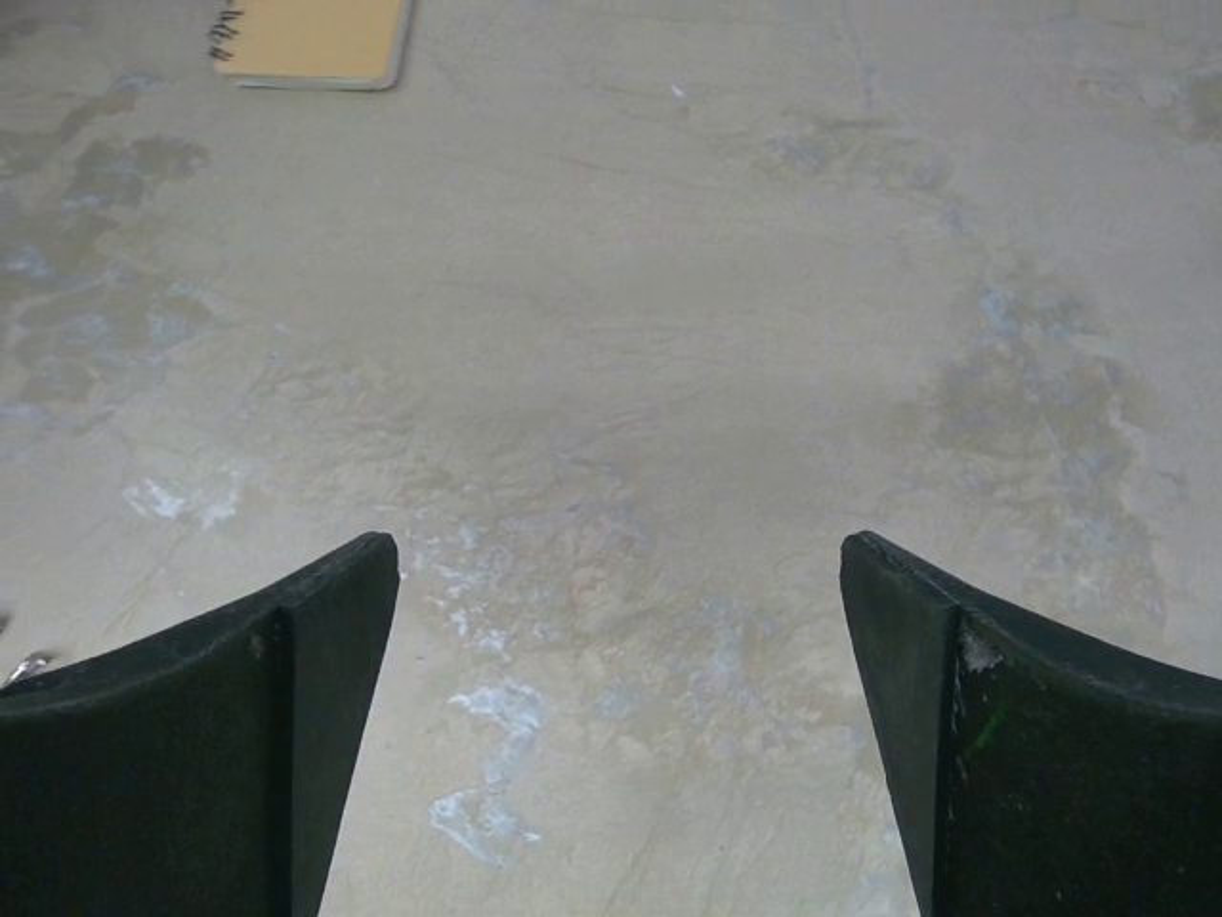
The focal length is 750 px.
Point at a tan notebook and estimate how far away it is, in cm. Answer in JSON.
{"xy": [317, 39], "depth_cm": 34.7}
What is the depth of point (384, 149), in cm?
33.9
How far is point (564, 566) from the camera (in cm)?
28.0
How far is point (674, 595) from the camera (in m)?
0.276
